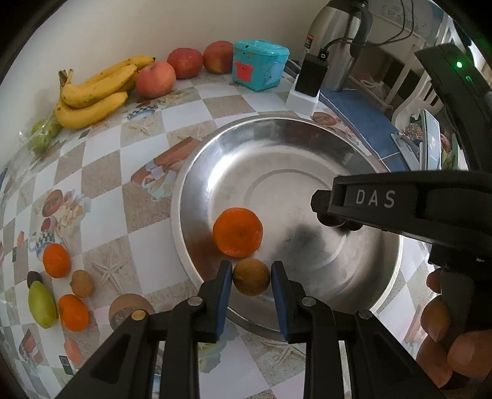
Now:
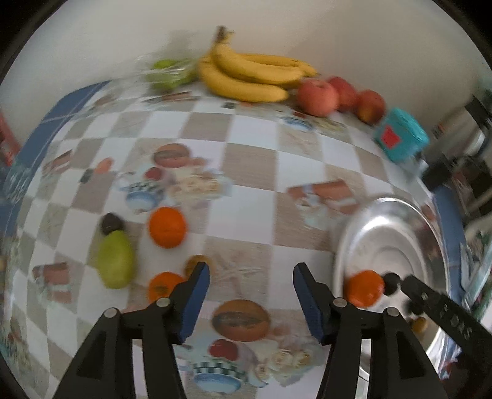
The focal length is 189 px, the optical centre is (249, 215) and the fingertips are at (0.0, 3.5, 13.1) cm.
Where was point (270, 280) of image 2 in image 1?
[136, 267]
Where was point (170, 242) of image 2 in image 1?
[59, 271]
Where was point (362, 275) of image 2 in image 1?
[218, 220]
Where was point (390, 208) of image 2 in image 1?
[252, 133]
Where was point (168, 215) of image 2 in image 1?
[50, 250]
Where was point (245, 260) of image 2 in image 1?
[112, 258]
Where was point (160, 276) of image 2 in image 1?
[60, 300]
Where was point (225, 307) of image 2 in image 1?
[113, 308]
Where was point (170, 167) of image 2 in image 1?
[53, 213]
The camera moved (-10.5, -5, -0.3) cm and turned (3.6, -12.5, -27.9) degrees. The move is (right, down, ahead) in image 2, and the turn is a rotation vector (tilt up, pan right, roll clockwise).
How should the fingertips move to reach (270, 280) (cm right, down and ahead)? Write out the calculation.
In image 1: (136, 267)
Lens distortion: too large to triangulate
Depth ≈ 17.2 cm
Right of the camera ≈ 2.0 cm
Down from the camera ≈ 6.2 cm
Offset = (right, down, depth) - fingertips = (2.0, 6.2, 17.2) - (0.0, 3.5, 13.1) = (2.0, 2.7, 4.1) cm
Would the fingertips close on that exact spot? no
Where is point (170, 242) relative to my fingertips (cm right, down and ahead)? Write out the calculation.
In image 1: (59, 271)
Lens distortion: too large to triangulate
Depth ≈ 15.5 cm
Right of the camera ≈ -6.9 cm
Down from the camera ≈ 2.3 cm
Offset = (right, down, depth) - fingertips = (-6.9, 2.3, 15.5) - (0.0, 3.5, 13.1) = (-6.9, -1.2, 2.4) cm
Would the fingertips close on that exact spot? no
